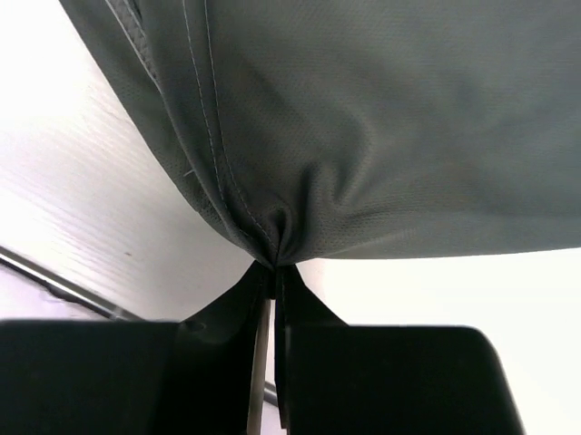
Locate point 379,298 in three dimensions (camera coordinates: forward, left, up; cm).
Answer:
(18.7, -4.6, -4.0)

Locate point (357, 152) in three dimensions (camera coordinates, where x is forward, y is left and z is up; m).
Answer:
(0.137, -0.026, 0.027)

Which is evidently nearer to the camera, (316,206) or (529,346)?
(316,206)

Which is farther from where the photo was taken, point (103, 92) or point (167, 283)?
point (167, 283)

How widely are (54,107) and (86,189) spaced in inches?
1.36

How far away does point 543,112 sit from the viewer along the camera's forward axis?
13.4 centimetres

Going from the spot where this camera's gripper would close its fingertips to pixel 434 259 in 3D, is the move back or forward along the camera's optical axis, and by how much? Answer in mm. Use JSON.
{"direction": "forward", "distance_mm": 23}

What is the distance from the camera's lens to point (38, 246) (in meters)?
0.165

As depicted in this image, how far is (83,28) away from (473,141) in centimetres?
14.6

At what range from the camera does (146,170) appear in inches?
5.66

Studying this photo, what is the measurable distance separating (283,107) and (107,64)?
62 mm

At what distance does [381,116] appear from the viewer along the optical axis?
13.3 cm

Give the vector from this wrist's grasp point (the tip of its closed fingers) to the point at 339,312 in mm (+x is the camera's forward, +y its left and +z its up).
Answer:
(43, -33, -32)

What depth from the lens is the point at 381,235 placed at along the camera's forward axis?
0.507 ft

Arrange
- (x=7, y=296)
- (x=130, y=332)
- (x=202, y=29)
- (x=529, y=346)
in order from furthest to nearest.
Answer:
(x=529, y=346), (x=7, y=296), (x=202, y=29), (x=130, y=332)

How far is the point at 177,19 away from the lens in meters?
0.114

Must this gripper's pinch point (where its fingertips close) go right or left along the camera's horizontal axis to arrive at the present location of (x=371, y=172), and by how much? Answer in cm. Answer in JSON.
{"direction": "right", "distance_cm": 3.8}

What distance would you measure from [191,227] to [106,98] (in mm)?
61

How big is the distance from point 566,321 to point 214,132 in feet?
0.706

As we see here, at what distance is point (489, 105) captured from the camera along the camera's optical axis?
13.3 centimetres

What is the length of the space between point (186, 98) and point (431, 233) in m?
0.115

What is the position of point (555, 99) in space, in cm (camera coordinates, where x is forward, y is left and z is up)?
(13.1, -9.9, 4.6)

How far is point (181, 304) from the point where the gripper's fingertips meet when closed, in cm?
7.0

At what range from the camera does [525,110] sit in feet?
0.439

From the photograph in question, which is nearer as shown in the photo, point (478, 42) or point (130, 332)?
point (130, 332)

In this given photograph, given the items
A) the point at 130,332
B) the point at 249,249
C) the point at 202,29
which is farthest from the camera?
the point at 249,249

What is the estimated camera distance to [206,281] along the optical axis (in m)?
0.178
